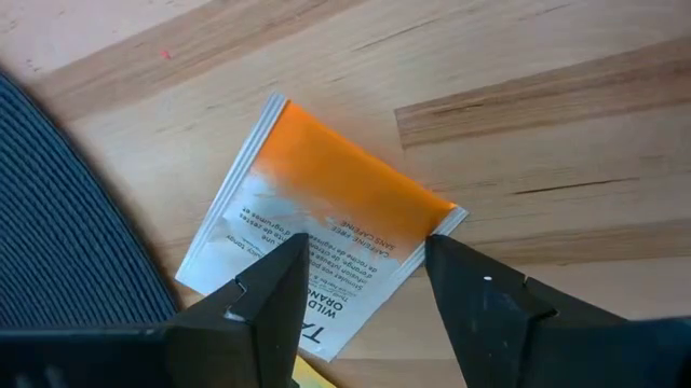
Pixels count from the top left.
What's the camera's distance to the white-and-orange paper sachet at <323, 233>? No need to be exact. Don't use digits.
eleven centimetres

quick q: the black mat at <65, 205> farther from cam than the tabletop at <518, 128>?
yes

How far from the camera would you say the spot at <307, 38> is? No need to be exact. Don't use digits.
ten centimetres

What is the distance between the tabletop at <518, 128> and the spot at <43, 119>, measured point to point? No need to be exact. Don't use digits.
sixteen centimetres

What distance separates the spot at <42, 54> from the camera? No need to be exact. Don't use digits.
twelve centimetres

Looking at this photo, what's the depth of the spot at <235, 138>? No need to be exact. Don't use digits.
eleven centimetres

